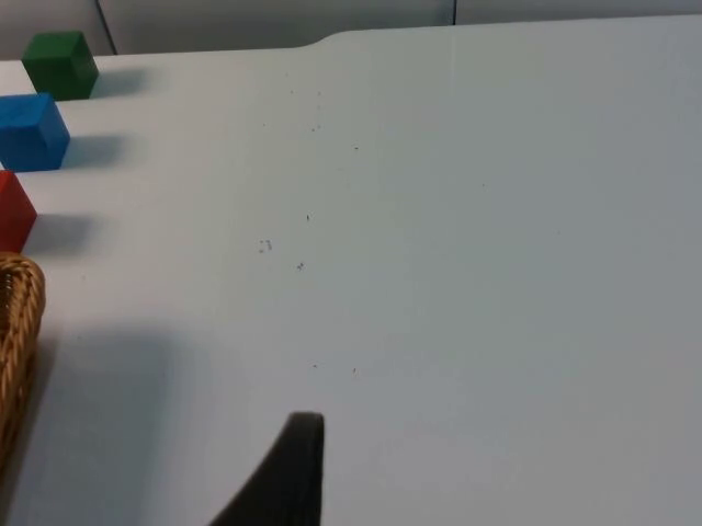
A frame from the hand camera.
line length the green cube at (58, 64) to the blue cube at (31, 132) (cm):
11.1
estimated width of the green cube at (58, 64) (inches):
2.8
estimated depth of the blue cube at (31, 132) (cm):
58.8
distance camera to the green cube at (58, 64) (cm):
66.2
